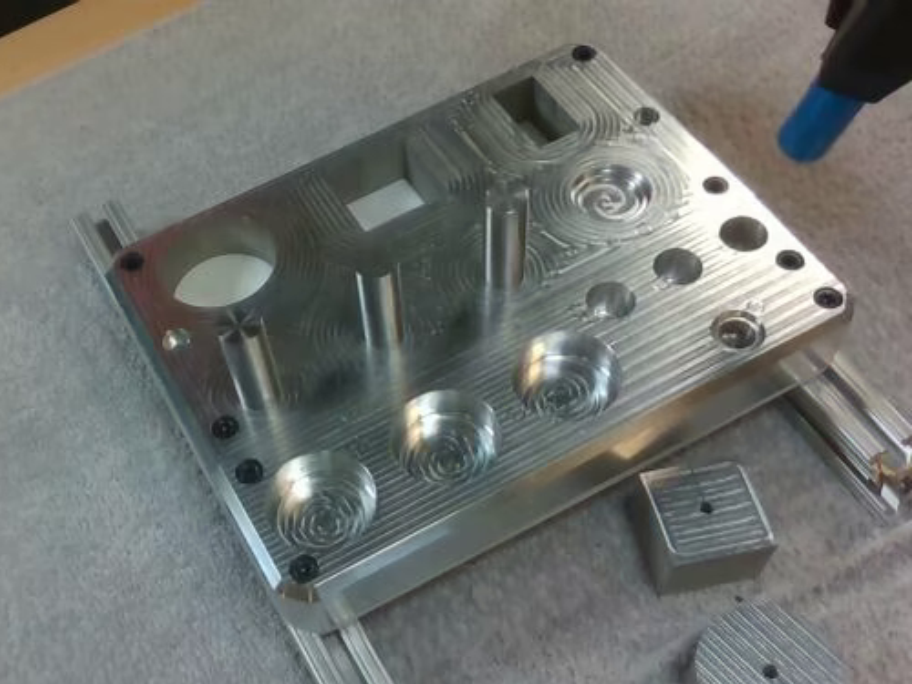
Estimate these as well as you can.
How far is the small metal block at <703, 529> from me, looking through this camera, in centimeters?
40.9 cm
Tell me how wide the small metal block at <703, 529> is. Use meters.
0.045 m
